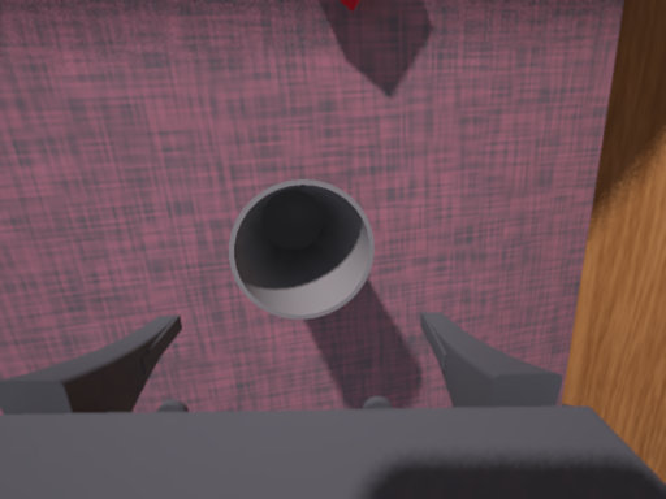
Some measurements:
What is the depth value of the surface at [342, 60]? Give it in mm. -> 274 mm.
The surface at [614, 270] from the cup at pixel [301, 248], distance? Give it in mm. -> 537 mm.
How far would I have to move to get from the surface at [266, 42] to the surface at [383, 192] in a straight line? Give it in mm. -> 156 mm.
Find the distance between the cup at pixel [301, 248] and the camera. Give it in mm. -> 306 mm.
how far the surface at [308, 170] from the surface at [342, 60]
Give it in mm. -> 93 mm.
I'd like the distance from the camera to the surface at [614, 270]. Give it in mm. -> 537 mm.
Roughly how far is the surface at [298, 116] from the surface at [38, 85] in the actual scene? Give it in mm. -> 190 mm.
Say which is nearer to the lens: the surface at [383, 192] or the surface at [266, 42]. -> The surface at [266, 42].
